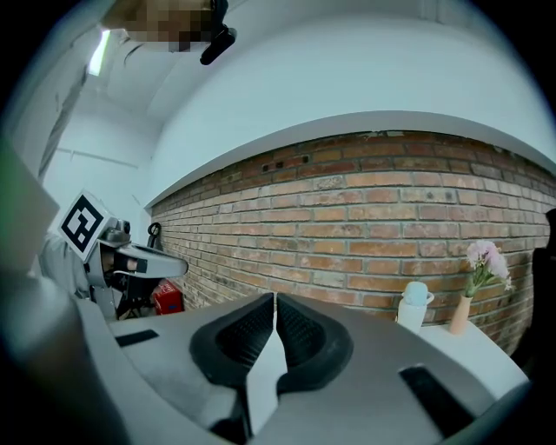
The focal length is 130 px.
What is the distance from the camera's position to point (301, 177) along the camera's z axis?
1.632ft

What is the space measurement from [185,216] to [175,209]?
0.942 feet

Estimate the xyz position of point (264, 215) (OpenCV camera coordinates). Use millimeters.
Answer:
(-61, -36, 565)

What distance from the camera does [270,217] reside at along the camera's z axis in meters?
0.549

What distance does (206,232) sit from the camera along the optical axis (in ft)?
2.505

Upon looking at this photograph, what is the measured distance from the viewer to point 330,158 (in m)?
0.446

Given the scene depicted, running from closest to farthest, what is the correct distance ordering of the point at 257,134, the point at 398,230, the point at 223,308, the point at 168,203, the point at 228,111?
the point at 223,308 → the point at 398,230 → the point at 257,134 → the point at 228,111 → the point at 168,203

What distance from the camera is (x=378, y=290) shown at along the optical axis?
33.9cm

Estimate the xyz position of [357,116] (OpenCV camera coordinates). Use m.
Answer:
(0.234, -0.322, 0.289)

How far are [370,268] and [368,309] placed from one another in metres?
0.147

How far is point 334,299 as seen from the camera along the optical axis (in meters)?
0.402

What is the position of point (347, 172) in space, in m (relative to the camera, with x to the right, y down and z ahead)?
(0.244, -0.183, 0.415)

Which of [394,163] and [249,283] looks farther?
[249,283]

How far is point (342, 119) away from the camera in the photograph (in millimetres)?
317

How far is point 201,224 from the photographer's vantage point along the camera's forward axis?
31.53 inches

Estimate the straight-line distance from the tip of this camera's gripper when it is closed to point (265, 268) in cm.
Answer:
46.0

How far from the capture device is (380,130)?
0.351 meters

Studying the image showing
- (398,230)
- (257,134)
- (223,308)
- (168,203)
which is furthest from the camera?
(168,203)

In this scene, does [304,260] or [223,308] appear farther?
[304,260]

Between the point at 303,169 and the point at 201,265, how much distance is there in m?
0.834

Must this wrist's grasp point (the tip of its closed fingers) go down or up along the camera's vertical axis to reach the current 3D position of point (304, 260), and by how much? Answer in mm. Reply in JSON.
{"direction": "down", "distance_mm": 79}

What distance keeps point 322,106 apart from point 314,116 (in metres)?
0.046

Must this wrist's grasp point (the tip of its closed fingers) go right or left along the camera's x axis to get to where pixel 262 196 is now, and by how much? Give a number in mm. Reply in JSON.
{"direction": "left", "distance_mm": 64}

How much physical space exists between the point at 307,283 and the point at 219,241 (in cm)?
51.6

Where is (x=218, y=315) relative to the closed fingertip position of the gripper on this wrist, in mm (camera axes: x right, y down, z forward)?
(-31, 5, -37)

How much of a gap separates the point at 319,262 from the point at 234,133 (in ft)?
2.064

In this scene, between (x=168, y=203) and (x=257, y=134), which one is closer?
(x=257, y=134)
